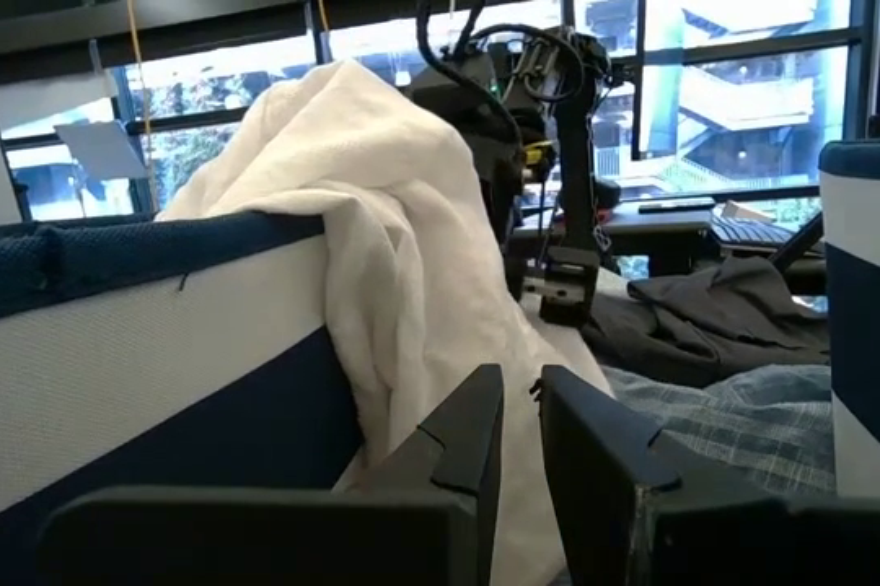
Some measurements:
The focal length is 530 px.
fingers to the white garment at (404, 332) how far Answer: From the end effector fingertips to the white garment at (404, 332) it is 2 inches.
